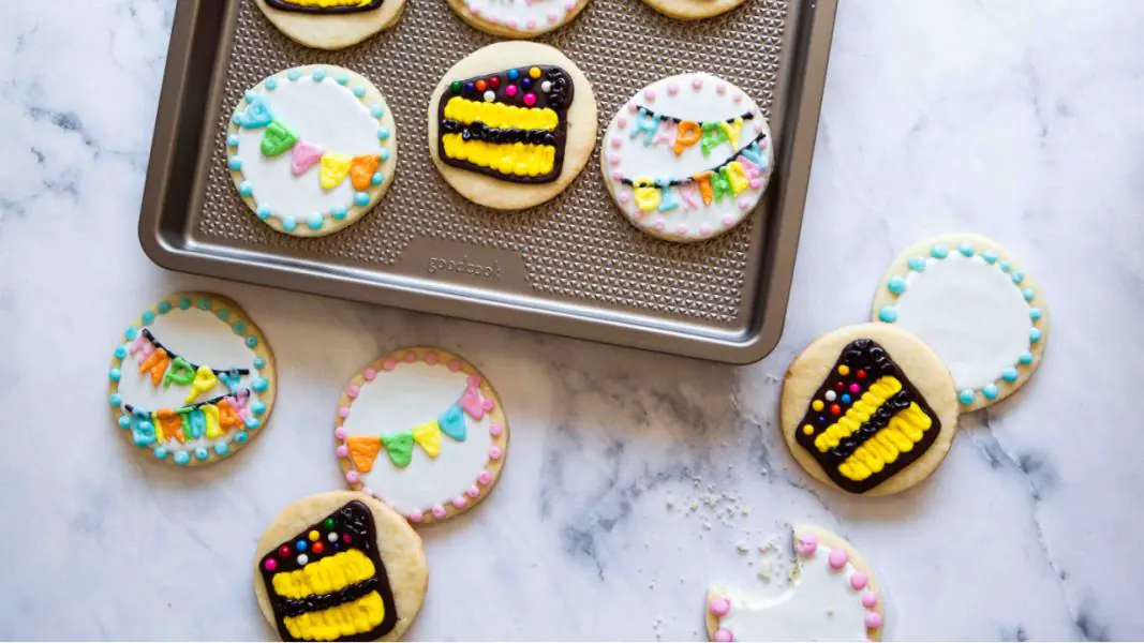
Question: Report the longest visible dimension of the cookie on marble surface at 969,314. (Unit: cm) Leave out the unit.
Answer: 7.5

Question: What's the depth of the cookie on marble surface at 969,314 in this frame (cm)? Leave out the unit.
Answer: 64.0

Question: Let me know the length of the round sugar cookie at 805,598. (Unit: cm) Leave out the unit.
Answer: 7.3

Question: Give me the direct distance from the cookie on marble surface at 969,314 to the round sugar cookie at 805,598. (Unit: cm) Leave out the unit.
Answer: 13.9

